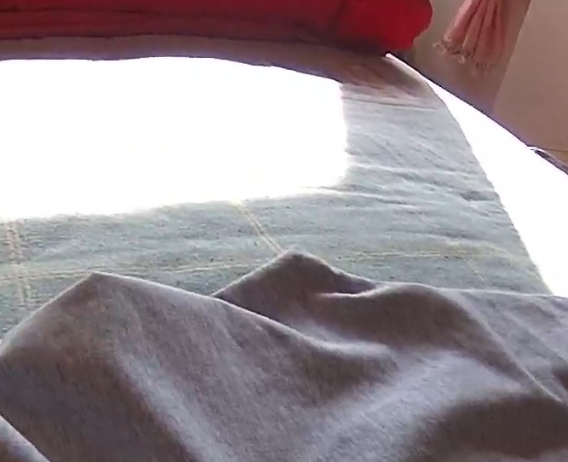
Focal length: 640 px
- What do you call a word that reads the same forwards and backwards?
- A palindrome
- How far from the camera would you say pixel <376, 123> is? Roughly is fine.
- From the lens, pixel <376, 123> is about 0.74 m away.
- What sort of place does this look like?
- It looks like a sunlit bed or similar soft surface covered with cloth.
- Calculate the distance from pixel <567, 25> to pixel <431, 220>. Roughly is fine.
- In the real scene, pixel <567, 25> and pixel <431, 220> are separated by 1.64 m, point to point.
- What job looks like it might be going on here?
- It may be spreading or folding a cloth, though the photo alone doesn't make that certain.
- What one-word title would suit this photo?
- Bedding
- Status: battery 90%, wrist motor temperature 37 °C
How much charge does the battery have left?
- The battery is at 90%.
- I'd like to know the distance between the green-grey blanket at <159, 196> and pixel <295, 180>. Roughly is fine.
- The Euclidean distance from the green-grey blanket at <159, 196> to pixel <295, 180> measures 0.12 m.
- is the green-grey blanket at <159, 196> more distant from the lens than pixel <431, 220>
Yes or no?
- No
